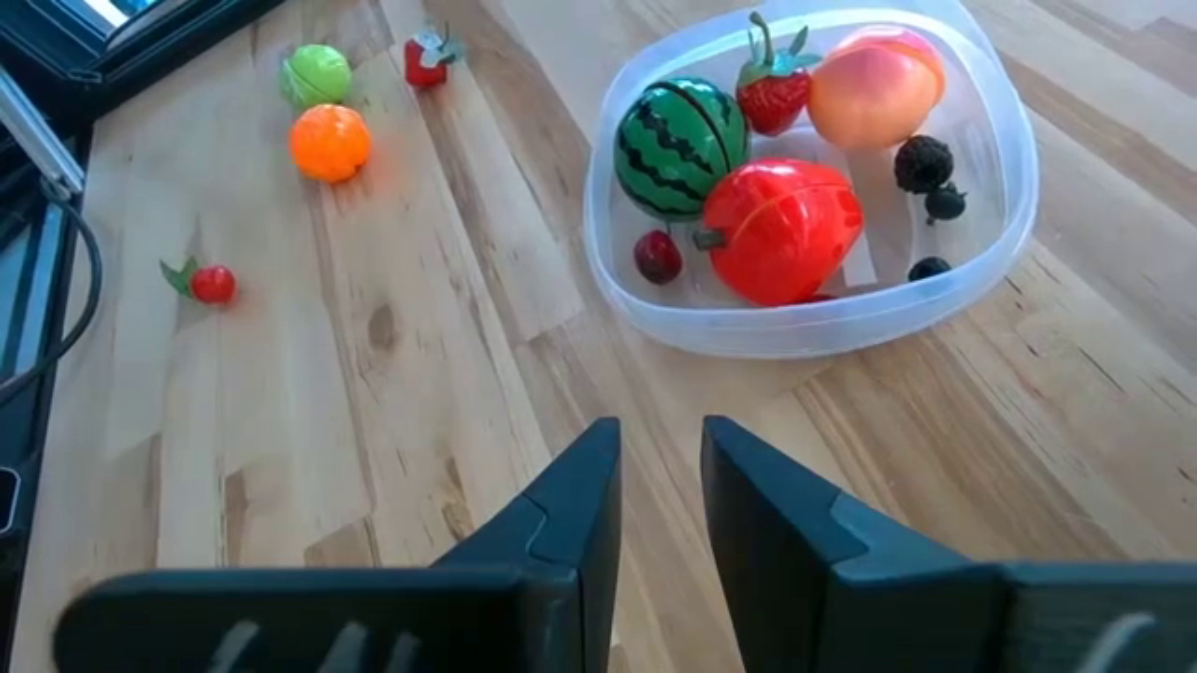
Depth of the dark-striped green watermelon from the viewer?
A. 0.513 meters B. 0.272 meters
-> B. 0.272 meters
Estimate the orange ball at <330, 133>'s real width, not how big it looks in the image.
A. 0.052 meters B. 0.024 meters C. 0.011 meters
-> A. 0.052 meters
